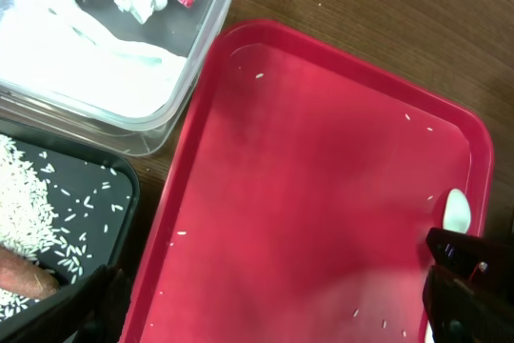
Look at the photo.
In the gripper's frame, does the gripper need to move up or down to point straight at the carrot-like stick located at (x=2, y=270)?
Down

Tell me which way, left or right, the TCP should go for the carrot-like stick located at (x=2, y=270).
Left

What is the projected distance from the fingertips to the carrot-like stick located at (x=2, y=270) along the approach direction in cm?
7.3 cm

